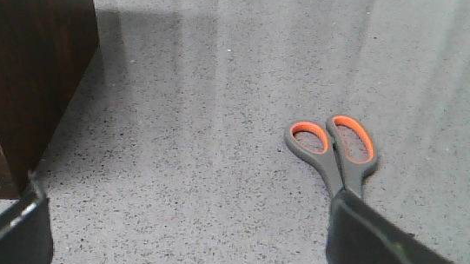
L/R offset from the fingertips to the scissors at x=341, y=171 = 12.5 cm to the right.
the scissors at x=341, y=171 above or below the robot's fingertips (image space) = Above.
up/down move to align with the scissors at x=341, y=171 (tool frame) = 10.6 cm down.
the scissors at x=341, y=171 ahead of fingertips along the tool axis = 21.5 cm.
